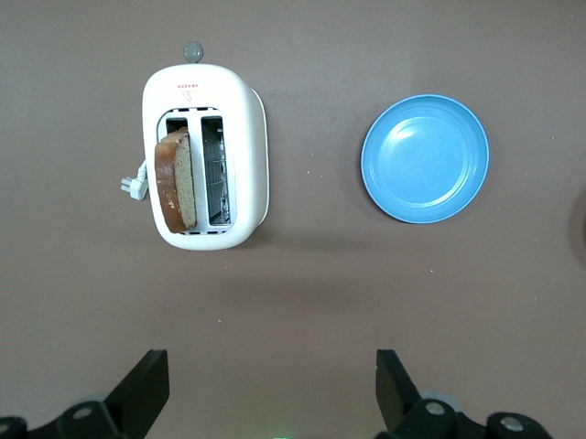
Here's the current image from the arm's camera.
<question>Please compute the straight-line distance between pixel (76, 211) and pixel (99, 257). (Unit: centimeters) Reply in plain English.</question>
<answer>The distance is about 8.6 cm.</answer>
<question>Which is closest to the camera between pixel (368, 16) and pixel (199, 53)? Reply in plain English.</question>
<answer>Going with pixel (199, 53).</answer>
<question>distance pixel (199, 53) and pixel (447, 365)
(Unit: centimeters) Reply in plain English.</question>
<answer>It's about 64.1 cm.</answer>
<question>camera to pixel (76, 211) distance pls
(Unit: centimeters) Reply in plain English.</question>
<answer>59.8 cm.</answer>
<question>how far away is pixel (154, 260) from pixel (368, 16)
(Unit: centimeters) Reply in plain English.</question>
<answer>approx 52.3 cm</answer>
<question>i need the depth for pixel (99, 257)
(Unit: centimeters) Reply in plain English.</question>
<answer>61.3 cm or so.</answer>
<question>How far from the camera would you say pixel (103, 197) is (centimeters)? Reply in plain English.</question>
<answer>Around 59.3 cm.</answer>
